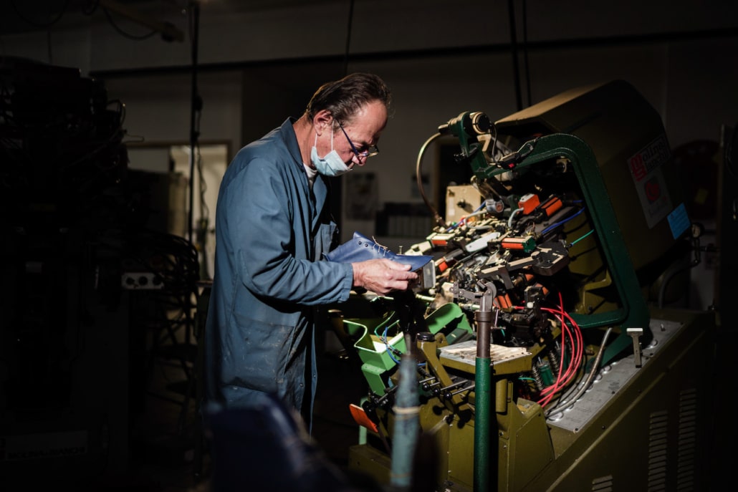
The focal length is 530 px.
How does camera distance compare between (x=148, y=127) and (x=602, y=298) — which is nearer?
(x=602, y=298)

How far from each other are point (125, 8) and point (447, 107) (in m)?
2.71

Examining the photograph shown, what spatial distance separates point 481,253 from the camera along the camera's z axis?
6.69ft

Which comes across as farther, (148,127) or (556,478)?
(148,127)

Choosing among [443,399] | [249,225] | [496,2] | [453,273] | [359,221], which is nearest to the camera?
[249,225]

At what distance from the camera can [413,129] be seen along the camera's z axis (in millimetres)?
4926

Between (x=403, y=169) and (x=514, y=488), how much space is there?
369 centimetres

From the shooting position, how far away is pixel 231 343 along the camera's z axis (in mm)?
1503

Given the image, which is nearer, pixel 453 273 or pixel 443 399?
pixel 443 399

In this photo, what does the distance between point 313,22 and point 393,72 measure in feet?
2.87

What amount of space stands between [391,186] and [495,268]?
3305 millimetres

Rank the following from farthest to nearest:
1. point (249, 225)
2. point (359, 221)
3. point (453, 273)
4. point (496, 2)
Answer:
point (359, 221), point (496, 2), point (453, 273), point (249, 225)

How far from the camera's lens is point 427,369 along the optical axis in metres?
1.69

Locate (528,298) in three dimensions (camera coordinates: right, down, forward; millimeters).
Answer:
(547, 182, 1828)

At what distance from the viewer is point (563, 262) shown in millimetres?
1812

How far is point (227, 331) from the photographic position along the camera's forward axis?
4.96 feet

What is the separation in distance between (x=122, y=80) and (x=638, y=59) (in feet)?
17.1

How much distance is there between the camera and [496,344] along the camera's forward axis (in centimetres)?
189

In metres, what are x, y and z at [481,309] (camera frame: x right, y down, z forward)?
(0.31, 0.17, 1.48)

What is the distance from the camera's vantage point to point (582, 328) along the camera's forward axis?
1989 mm

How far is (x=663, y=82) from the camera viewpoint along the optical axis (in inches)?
166

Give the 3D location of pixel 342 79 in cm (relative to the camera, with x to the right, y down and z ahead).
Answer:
(-8, -51, 164)

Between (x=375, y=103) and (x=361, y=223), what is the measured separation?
3603mm
